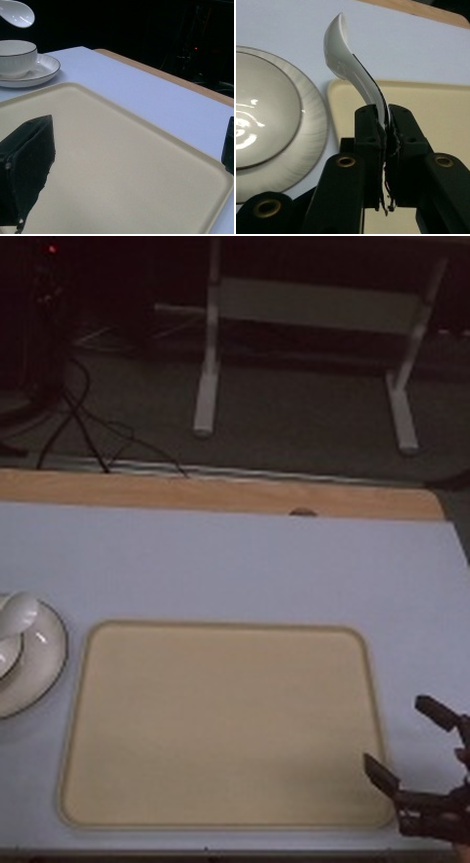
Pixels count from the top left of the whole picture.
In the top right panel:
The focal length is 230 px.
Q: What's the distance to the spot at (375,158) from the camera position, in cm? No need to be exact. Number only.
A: 8
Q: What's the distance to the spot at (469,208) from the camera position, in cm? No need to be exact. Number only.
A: 5
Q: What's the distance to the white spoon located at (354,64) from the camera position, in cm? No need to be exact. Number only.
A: 12
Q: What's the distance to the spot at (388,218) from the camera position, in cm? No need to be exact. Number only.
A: 28
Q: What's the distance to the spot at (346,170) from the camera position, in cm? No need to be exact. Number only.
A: 7
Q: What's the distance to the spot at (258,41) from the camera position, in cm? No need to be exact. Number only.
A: 33
